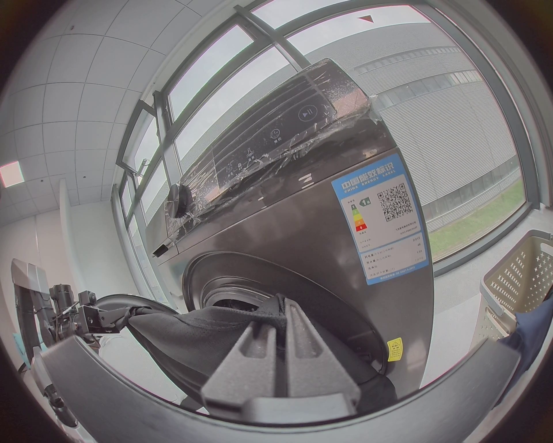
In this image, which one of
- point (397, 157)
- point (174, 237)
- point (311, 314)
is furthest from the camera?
point (174, 237)

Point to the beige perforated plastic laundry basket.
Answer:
(519, 270)

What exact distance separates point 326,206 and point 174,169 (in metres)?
1.741

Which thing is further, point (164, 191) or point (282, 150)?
point (164, 191)

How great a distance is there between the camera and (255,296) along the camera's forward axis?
0.209 meters

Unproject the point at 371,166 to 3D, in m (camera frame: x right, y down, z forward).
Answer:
(0.083, -0.047, 0.112)

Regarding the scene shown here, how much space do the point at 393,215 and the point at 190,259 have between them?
0.319m

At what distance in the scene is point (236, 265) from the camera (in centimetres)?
21.3

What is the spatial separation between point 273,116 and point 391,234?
0.525 ft

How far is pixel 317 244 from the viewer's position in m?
0.147

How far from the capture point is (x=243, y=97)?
0.955 m

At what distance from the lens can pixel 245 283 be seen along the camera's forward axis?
0.719 feet

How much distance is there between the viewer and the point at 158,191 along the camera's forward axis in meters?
1.772

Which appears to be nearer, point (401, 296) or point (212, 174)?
point (401, 296)

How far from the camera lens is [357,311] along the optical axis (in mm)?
144

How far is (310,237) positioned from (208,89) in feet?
5.458

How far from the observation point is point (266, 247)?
17.5 cm

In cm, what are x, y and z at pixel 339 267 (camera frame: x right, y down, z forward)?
(6.4, 4.7, 14.2)
